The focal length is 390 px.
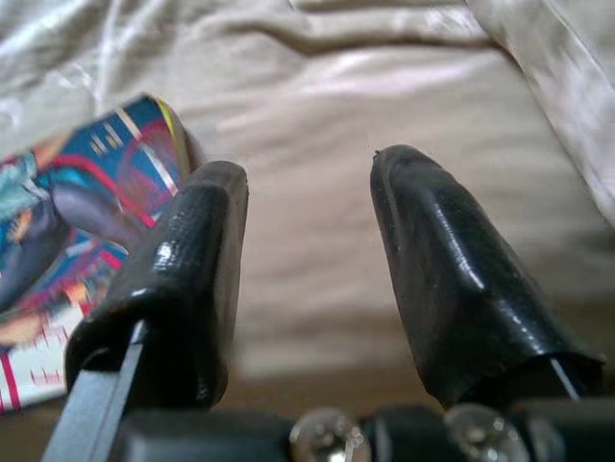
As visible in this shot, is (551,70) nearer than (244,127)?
Yes

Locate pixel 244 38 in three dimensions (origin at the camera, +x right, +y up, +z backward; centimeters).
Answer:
(-3.9, 12.5, -25.3)

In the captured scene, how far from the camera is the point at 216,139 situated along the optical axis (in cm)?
22.3

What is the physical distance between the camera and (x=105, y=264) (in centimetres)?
19.5

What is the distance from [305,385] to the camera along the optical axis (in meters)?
0.174

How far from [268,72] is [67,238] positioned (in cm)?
15.0

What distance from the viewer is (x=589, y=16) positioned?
13.9 centimetres

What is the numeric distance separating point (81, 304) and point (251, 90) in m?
0.152

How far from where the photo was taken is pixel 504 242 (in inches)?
2.45

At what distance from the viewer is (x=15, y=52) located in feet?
0.946

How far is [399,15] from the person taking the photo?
0.223 m

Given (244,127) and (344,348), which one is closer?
(344,348)

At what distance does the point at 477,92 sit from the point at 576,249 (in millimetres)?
88

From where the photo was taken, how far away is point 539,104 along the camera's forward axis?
0.171 meters

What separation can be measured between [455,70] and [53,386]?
253 mm

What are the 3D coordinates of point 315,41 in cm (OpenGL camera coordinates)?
(0.8, 11.4, -23.6)

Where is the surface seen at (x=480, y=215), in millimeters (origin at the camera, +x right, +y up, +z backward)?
(30, 2, -65)

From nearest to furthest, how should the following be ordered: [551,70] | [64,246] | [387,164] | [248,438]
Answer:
[248,438] < [387,164] < [551,70] < [64,246]

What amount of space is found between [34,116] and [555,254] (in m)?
0.316

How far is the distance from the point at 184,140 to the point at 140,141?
0.023m

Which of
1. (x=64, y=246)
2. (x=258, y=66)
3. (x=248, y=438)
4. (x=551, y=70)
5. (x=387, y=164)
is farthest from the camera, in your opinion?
(x=258, y=66)

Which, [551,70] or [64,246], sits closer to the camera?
[551,70]

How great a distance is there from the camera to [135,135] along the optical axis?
21.9cm
